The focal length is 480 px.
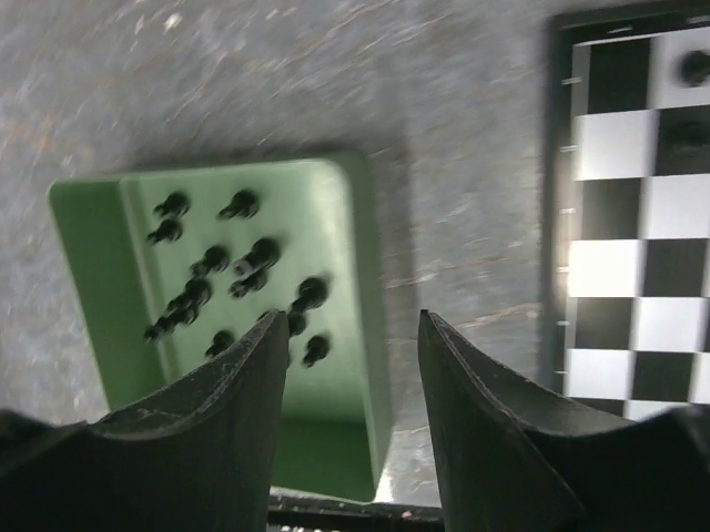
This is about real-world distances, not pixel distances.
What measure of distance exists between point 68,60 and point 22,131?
6.7cm

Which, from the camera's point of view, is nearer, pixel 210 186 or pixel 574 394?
pixel 574 394

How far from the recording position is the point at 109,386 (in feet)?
1.044

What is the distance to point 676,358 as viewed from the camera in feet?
0.831

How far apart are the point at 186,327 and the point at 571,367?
261mm

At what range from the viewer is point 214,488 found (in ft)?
0.235

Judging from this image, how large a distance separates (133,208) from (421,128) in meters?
0.204

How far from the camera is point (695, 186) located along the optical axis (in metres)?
0.226

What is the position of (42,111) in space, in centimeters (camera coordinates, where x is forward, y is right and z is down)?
(32.7, -21.4, -10.6)

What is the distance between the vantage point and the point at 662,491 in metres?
0.036

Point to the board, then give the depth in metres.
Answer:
(689, 267), 0.238 metres

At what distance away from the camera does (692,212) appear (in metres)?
0.229

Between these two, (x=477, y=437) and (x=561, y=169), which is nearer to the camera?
(x=477, y=437)

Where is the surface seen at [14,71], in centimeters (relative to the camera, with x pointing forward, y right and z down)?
(32.2, -23.0, -13.2)

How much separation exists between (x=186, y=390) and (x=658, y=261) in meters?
0.242

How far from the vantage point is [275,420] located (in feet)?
0.411

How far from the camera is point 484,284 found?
28.6 centimetres

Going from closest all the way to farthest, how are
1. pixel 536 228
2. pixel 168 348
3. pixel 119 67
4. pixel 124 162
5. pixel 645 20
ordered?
1. pixel 645 20
2. pixel 536 228
3. pixel 119 67
4. pixel 124 162
5. pixel 168 348
